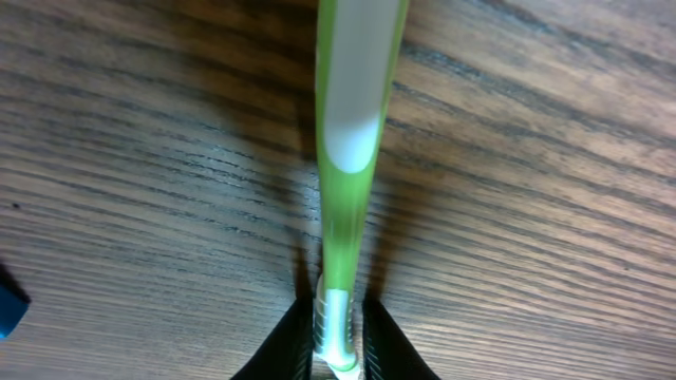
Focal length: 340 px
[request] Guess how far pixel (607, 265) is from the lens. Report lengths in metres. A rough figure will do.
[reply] About 0.08 metres from the camera.
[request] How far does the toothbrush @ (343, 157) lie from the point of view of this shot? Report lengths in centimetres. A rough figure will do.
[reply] 6 centimetres from the camera.
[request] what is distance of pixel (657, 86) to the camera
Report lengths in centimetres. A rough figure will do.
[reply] Roughly 5 centimetres from the viewpoint.
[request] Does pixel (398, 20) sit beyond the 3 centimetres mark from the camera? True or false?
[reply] true
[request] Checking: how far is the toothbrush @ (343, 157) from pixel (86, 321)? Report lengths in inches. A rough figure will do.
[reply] Close to 4 inches.
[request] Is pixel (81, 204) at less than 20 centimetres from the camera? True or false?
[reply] true
